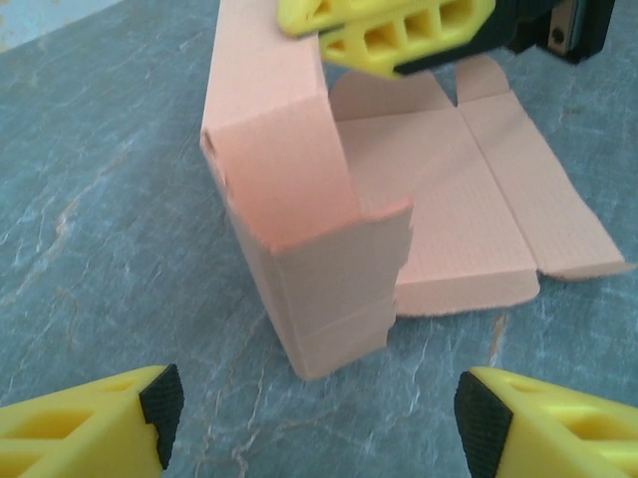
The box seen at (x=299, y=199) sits 112 mm from the camera.
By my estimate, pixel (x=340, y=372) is 178 mm from the camera.
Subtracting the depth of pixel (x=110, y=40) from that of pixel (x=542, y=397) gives -320 mm.
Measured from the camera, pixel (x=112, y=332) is 199 mm away.
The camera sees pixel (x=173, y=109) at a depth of 312 mm.
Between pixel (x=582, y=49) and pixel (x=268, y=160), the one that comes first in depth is pixel (x=268, y=160).
